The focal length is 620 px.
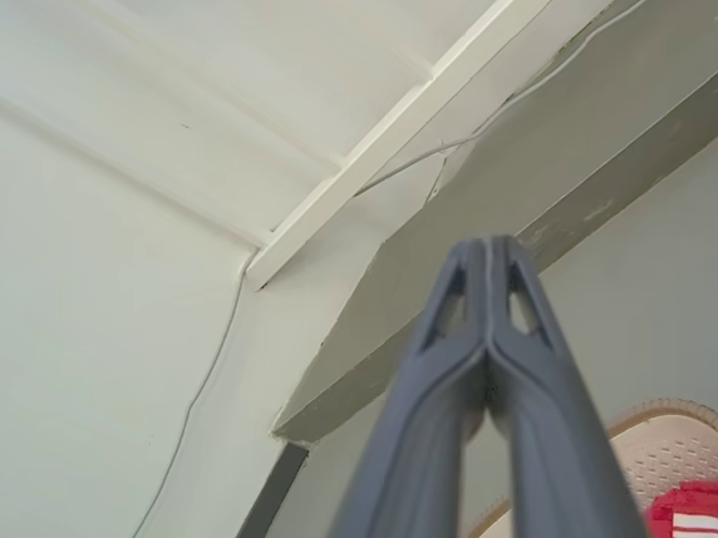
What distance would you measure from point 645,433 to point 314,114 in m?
0.80

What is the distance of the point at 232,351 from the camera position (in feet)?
3.47

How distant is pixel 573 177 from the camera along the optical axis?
731mm

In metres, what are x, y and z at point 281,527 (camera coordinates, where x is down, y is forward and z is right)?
(0.417, 1.077, -0.118)

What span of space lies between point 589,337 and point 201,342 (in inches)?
24.20

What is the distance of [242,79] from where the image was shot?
1028 millimetres

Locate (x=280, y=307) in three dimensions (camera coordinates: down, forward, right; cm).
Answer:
(6.4, 108.0, -12.5)

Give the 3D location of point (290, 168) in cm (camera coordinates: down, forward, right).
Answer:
(-16.8, 105.8, -11.1)

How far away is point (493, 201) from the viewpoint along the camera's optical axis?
864 mm

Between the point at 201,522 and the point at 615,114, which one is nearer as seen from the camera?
the point at 615,114

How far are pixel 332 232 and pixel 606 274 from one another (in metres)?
0.52

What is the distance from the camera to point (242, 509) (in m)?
1.10

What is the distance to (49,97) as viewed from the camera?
3.003 feet

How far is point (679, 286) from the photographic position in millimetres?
609

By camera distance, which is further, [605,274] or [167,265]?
[167,265]

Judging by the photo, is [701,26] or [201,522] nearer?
[701,26]

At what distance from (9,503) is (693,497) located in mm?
901

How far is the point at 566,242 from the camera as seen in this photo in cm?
77.5

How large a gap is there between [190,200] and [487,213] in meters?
0.44

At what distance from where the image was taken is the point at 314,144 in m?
0.88

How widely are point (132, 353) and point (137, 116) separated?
35.2 cm
